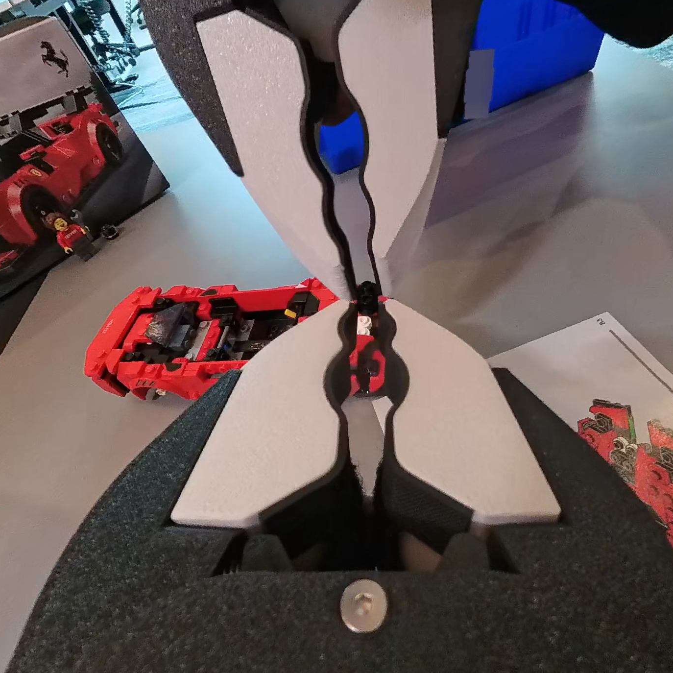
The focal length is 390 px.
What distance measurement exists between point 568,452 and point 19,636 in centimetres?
22.5

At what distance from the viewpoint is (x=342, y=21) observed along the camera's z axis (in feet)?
0.347

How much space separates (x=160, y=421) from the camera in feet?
0.741

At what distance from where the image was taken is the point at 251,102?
11.7 cm

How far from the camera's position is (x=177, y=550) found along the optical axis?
6.3 centimetres

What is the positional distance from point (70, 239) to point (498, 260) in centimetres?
34.3

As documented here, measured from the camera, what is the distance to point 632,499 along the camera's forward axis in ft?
0.205

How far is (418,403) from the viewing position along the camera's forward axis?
3.34 inches

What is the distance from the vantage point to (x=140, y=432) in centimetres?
22.4

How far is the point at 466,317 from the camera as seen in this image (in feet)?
0.693

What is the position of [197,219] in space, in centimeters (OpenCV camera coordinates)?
(-12.1, -10.5, 35.9)

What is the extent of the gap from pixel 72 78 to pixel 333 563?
15.67 inches

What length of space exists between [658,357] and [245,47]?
20.1 centimetres

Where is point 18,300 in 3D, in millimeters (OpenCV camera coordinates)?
(-262, -30, 350)

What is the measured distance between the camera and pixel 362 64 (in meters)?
0.109

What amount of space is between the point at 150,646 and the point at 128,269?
0.335 m

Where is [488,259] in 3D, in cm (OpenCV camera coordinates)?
(9.4, -4.8, 23.4)

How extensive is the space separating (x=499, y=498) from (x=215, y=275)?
272mm
